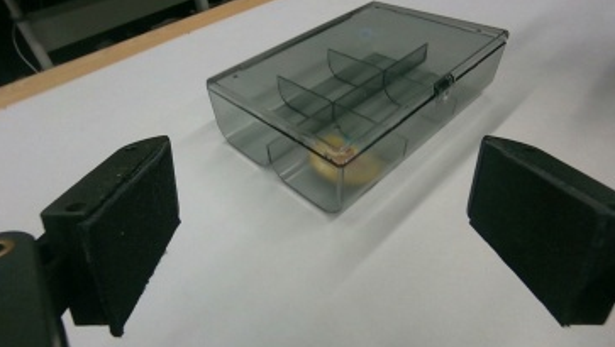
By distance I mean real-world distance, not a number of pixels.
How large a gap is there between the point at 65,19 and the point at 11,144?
1558 mm

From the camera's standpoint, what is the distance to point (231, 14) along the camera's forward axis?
52.1cm

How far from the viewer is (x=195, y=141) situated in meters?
0.280

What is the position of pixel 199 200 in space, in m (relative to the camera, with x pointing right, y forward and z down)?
(-0.070, 0.235, 0.017)

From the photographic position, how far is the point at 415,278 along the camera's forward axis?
187 mm

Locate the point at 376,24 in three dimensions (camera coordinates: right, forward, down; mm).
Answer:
(64, 340, -138)

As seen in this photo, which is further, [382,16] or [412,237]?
[382,16]

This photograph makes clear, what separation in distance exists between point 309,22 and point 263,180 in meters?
0.265

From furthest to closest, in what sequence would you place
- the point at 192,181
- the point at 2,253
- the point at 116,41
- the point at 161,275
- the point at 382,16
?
the point at 116,41 > the point at 382,16 > the point at 192,181 > the point at 161,275 > the point at 2,253

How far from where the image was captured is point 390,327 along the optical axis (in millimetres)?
170

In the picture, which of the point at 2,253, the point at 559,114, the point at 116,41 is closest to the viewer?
the point at 2,253

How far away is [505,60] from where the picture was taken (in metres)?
0.343

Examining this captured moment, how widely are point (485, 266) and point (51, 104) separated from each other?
37.6 cm

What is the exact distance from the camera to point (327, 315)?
0.176 metres

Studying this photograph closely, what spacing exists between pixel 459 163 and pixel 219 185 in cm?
16.1

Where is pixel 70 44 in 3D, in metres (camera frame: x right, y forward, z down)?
(-1.038, 1.567, -0.564)

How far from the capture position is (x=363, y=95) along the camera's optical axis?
0.920 feet

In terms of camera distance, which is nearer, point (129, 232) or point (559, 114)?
point (129, 232)

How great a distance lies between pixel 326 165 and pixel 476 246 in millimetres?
92

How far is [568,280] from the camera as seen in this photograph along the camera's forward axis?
7.5 centimetres

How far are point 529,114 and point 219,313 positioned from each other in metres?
0.260

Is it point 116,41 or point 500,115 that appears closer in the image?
point 500,115

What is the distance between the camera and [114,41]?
5.547ft
